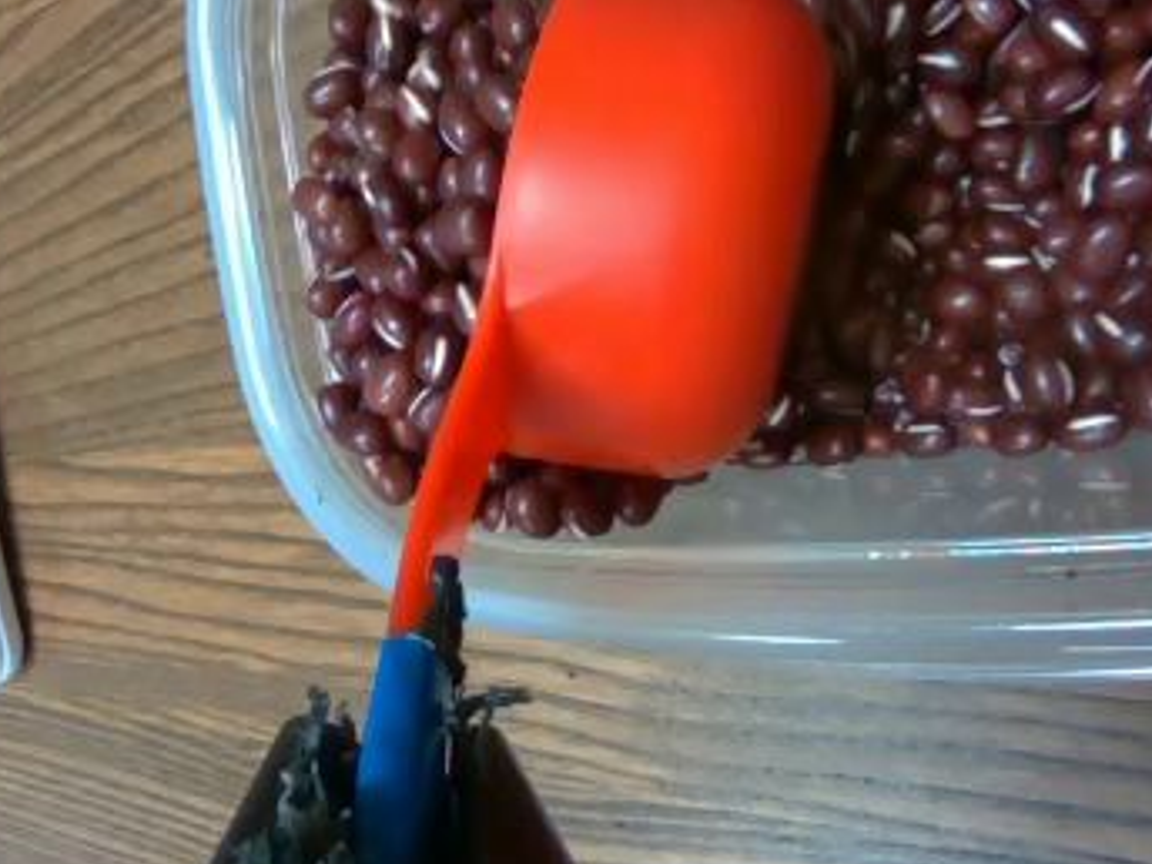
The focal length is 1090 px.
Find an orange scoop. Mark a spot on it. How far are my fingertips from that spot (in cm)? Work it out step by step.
Where the fingertips would meet: at (424, 780), depth ~ 9.5 cm
Orange scoop: at (671, 135), depth ~ 10.7 cm
Forward = object depth - fingertip depth = 10.7 - 9.5 = 1.2 cm
Right of the fingertips ~ 2.4 cm
Down from the fingertips ~ -5.9 cm
Distance = sqrt(forward**2 + right**2 + down**2) = sqrt(1.2**2 + 2.4**2 + (-5.9)**2) = 6.5 cm
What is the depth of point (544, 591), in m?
0.13
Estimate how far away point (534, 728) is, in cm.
21.6
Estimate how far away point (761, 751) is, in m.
0.19
